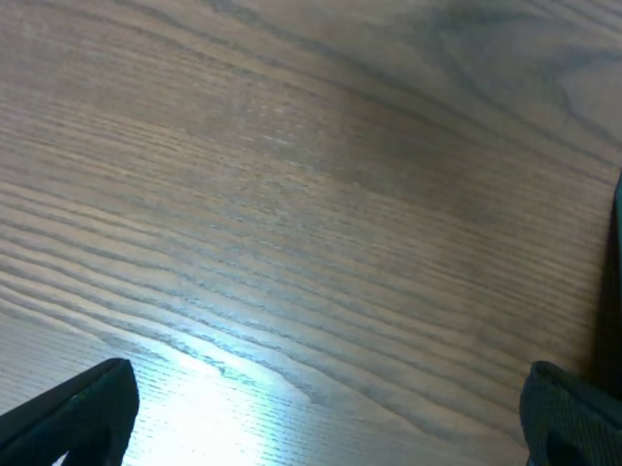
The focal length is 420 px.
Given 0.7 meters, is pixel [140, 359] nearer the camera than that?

Yes.

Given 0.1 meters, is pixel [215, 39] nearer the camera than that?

No.

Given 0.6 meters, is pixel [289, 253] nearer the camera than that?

Yes.

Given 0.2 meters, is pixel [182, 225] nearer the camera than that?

No.

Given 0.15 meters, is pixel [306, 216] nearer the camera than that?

No.

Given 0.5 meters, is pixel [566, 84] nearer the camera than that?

Yes.

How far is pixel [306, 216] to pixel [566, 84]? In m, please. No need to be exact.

0.20 meters.

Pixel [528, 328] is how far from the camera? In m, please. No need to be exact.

0.27 meters.

